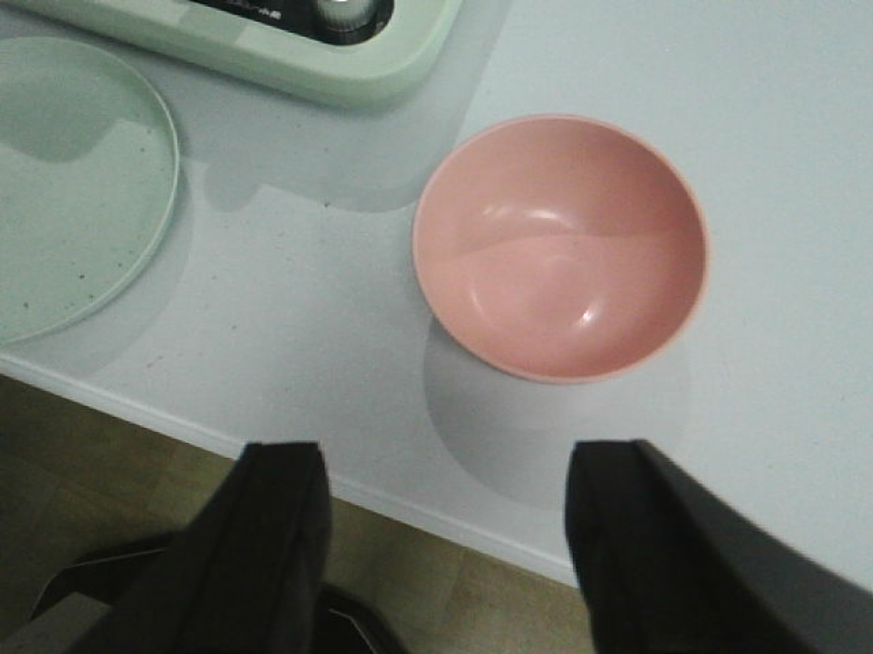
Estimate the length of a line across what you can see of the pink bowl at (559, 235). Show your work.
True size ~ 13.7 cm
Edges: (413, 249), (707, 249)
Size in the image = 707 - 413 = 294 px
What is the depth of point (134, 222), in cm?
36.9
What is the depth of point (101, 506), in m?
1.089
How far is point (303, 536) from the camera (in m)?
0.094
